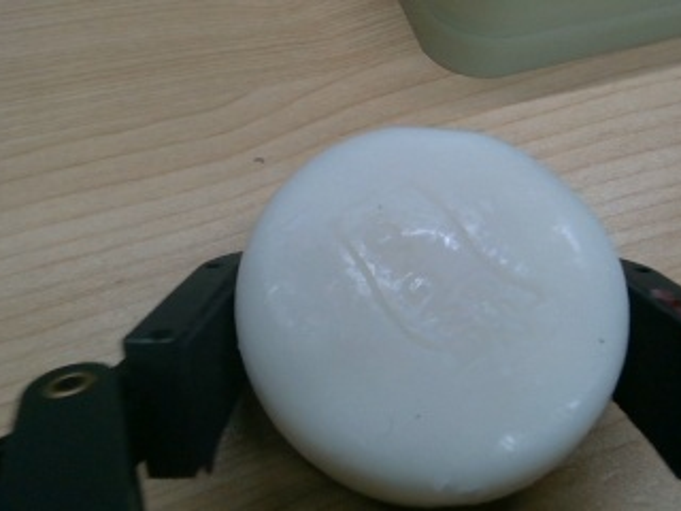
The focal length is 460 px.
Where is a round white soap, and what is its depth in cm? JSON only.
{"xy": [433, 303], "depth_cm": 6.3}
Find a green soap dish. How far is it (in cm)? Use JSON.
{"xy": [488, 37], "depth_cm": 13.0}
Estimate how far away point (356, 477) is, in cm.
6.1
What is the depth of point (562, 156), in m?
0.128
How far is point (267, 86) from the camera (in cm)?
13.9
